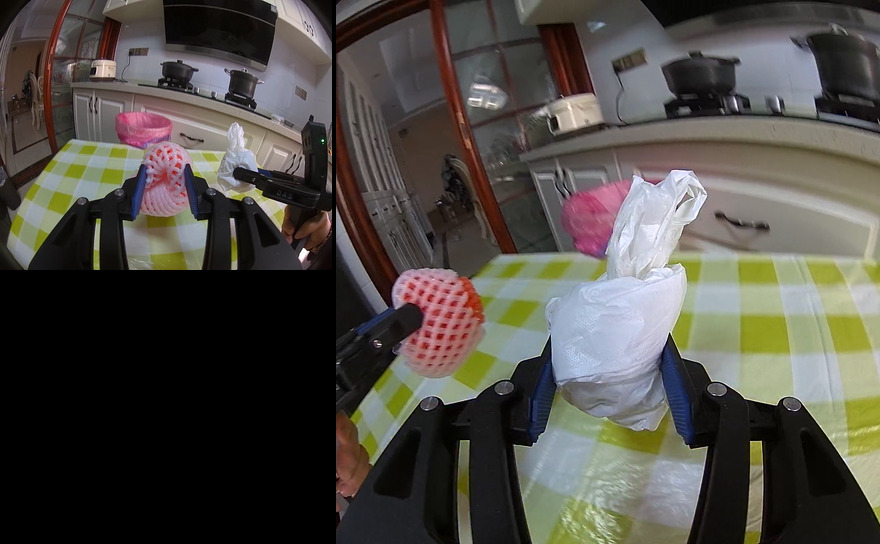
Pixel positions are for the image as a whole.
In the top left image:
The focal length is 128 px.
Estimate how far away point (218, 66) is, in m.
0.950
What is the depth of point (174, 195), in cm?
11.4
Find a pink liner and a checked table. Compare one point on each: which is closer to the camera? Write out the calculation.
Pink liner: pixel (143, 129), depth ≈ 45.0 cm
Checked table: pixel (83, 176), depth ≈ 27.4 cm
Depths: 27.4 < 45.0
Closer to the camera: checked table
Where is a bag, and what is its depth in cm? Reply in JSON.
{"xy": [237, 166], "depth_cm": 17.9}
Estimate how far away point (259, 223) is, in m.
0.046
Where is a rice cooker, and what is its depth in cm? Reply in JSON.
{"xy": [103, 70], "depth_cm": 100.7}
